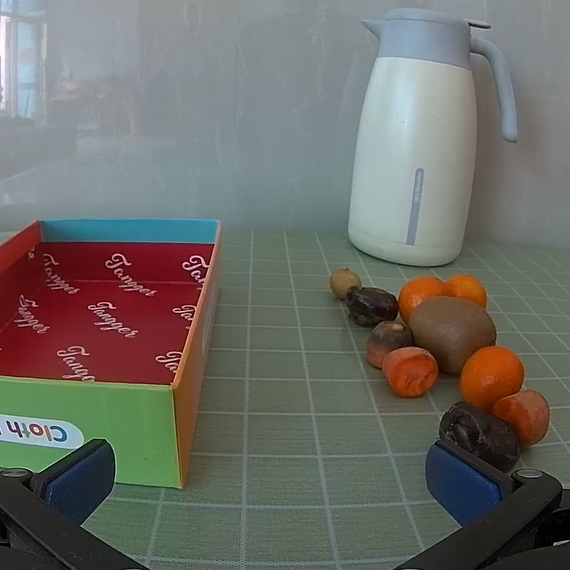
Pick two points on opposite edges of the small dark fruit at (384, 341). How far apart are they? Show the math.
Actual size: about 3.2 cm
Opposite edges: (365, 356), (406, 326)
Size in pixels = sqrt((406 - 365)^2 + (356 - 326)^2) = 51 px
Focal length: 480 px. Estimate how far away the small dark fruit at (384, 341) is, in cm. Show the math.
Distance = focal length * actual size / size in pixels = 480 * 3.2 / 51 = 30.1 cm
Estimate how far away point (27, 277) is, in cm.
35.6
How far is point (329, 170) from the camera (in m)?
0.55
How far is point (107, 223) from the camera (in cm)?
37.8
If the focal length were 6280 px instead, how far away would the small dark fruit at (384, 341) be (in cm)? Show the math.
Distance = focal length * actual size / size in pixels = 6280 * 3.2 / 51 = 394.0 cm
